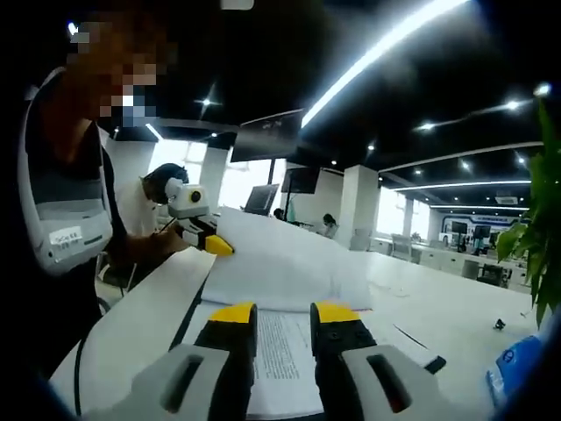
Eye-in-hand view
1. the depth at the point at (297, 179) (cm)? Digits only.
232.3
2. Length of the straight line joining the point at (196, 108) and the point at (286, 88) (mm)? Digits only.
1945
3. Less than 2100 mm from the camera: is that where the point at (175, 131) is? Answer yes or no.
No.
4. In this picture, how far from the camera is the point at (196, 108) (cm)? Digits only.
303.8
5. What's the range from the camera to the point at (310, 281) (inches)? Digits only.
11.9
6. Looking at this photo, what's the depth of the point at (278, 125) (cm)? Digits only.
114.5
